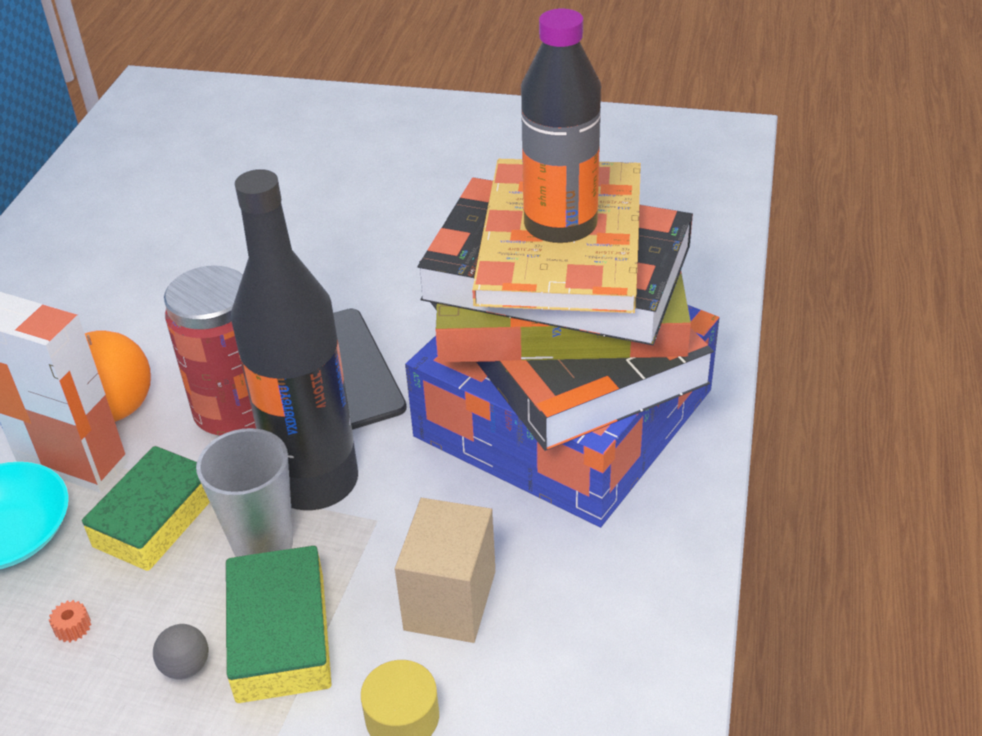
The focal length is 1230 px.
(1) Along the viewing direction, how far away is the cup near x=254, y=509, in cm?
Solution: 92.4 cm.
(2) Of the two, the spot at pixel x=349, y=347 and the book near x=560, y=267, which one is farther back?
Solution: The spot at pixel x=349, y=347.
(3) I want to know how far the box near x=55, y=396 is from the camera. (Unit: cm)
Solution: 97.6 cm.
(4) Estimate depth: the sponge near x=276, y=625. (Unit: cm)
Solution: 89.7 cm.
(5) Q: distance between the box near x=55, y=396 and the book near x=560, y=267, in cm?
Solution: 41.3 cm.
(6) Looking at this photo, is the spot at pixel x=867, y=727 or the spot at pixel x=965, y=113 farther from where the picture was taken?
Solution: The spot at pixel x=965, y=113.
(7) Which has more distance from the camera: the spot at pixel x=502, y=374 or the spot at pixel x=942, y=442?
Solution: The spot at pixel x=942, y=442.
